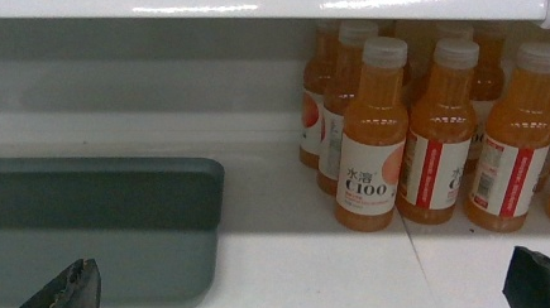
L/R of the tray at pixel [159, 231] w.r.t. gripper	left
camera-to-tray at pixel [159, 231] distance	52.4cm
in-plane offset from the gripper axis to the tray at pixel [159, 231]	left: 11.3cm; down: 25.9cm
